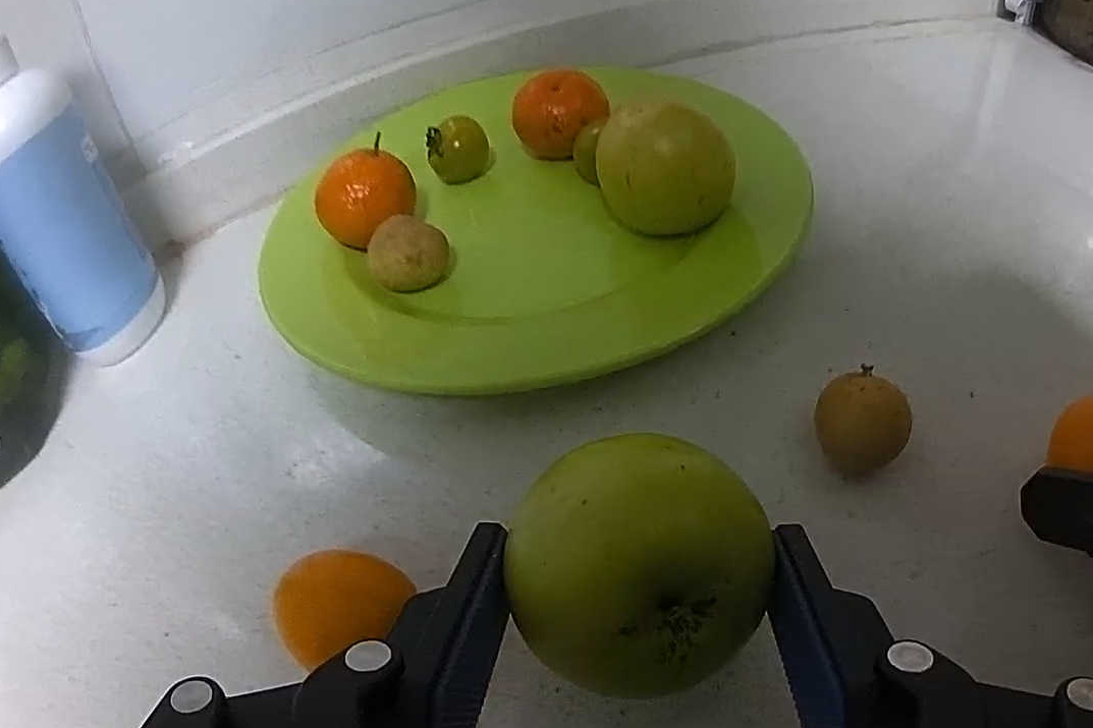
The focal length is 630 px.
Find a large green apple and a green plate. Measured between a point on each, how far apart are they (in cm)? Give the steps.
Large green apple: at (666, 182), depth ≈ 20.0 cm
Green plate: at (542, 320), depth ≈ 19.3 cm
Gap in the image plane ≈ 6.1 cm
Depth gap = 20.0 - 19.3 = 0.7 cm
Total distance = √(gap in the image plane² + depth gap²) = √(6.1² + 0.7²) = 6.1 cm
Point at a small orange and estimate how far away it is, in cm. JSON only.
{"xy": [338, 601], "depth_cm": 11.6}
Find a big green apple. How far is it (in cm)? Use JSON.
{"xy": [639, 562], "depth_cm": 9.3}
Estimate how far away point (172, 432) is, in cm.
18.4
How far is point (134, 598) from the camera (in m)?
0.14
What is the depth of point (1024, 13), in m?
0.47
